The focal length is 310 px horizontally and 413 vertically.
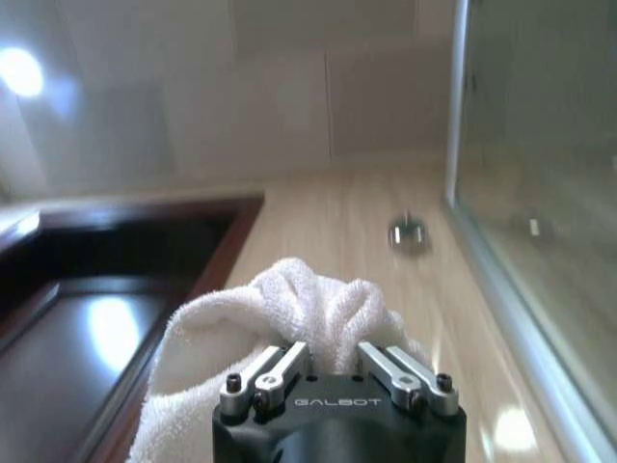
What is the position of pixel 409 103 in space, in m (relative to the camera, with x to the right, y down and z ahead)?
(0.348, -0.352, 1.113)

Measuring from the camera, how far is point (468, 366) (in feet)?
1.497

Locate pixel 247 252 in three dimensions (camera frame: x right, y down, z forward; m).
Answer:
(-0.159, 0.030, 0.780)

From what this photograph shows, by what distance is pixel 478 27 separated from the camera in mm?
669

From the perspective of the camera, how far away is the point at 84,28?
1125 millimetres

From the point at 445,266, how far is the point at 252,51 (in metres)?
0.855

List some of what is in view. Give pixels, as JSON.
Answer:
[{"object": "towel", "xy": [300, 299]}]

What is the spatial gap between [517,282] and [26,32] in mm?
1640

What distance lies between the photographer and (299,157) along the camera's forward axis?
47.42 inches

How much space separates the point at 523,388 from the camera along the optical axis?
418mm

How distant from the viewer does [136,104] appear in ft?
3.915

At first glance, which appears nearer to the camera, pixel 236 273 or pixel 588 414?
pixel 588 414

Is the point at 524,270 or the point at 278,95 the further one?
the point at 278,95

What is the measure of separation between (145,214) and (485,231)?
96.0cm

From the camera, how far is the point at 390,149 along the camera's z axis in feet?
3.831

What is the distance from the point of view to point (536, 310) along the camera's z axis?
461 millimetres

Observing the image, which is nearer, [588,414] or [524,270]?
[588,414]

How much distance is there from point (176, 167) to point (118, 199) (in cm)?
23.9
